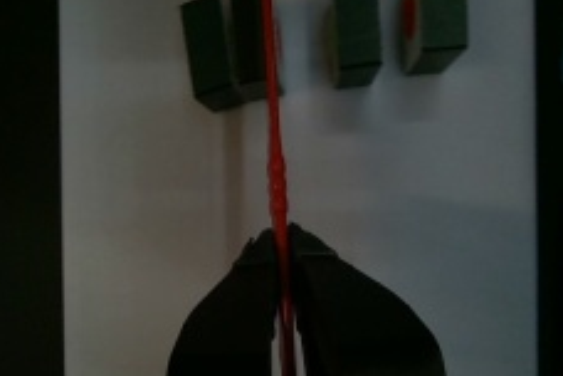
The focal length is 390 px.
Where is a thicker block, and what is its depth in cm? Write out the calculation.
Position in the image: (356, 50)
Edges: (332, 25), (379, 25)
Span in the image = 379 - 332 = 47 px
Physical span ≈ 2.1 cm
Depth = focal length * physical span / span in the image = 390 * 2.1 / 47 = 17.4 cm
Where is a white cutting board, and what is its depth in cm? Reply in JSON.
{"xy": [425, 186], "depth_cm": 21.2}
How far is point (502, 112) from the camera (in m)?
0.206
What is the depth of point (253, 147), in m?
0.224
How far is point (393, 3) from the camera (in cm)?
21.4
